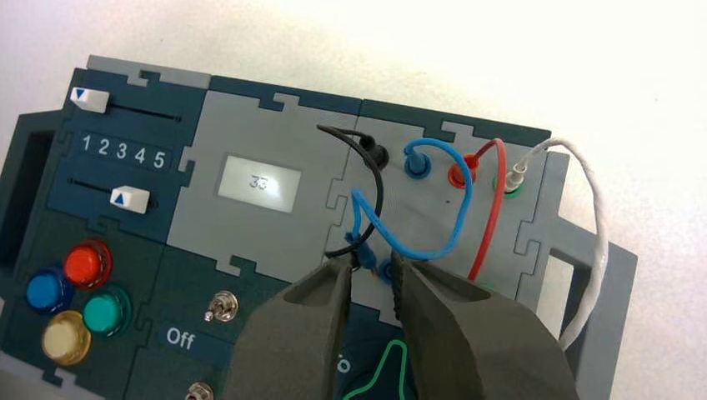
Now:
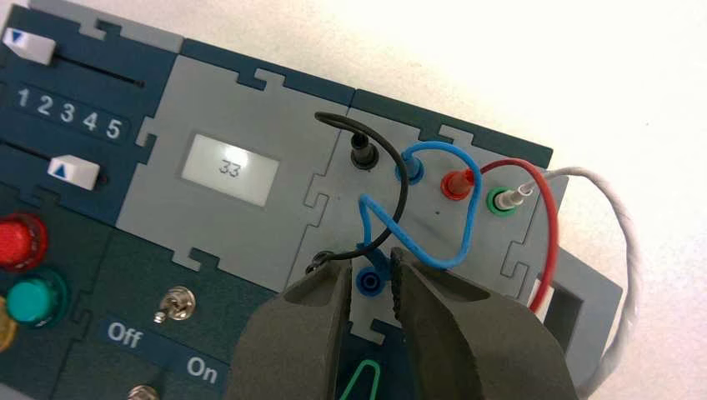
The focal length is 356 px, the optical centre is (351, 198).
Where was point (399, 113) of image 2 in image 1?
[403, 116]
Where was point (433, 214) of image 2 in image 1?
[445, 203]
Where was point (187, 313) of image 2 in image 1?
[231, 315]
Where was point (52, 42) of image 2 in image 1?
[106, 94]
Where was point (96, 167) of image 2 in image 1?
[147, 193]
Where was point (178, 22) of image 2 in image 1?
[206, 63]
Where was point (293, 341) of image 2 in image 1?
on the gripper
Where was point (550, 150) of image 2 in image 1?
[548, 132]
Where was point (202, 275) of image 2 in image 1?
[242, 279]
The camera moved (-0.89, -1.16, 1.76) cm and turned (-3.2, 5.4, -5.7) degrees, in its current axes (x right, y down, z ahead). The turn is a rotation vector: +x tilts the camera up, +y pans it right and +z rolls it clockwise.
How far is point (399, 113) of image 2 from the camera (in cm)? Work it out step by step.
In image 1: (403, 116)
Lens distortion: small
Without the rotation = (403, 116) rotated by (3.2, -5.4, 5.7) degrees = (379, 100)
Parallax in x = 379 - 399 = -20 px
Pixels from centre = 379 - 351 = 28 px
Depth = (focal length * move right - pixels from centre * move ahead) / parallax = (356 * (-0.89) - 28 * 1.76) / (-20) = (-316.84 - 49.28) / (-20) = -366.12 / (-20) = 18.3 cm
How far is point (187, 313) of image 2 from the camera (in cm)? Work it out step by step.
In image 1: (231, 315)
Lens distortion: small
Without the rotation = (231, 315) rotated by (3.2, -5.4, 5.7) degrees = (184, 283)
Parallax in y = 283 - 313 = -30 px
Pixels from centre = 283 - 198 = 85 px
Depth = (focal length * move down - pixels from centre * move ahead) / parallax = (356 * (-1.16) - 85 * 1.76) / (-30) = (-412.96 - 149.6) / (-30) = -562.56 / (-30) = 18.8 cm
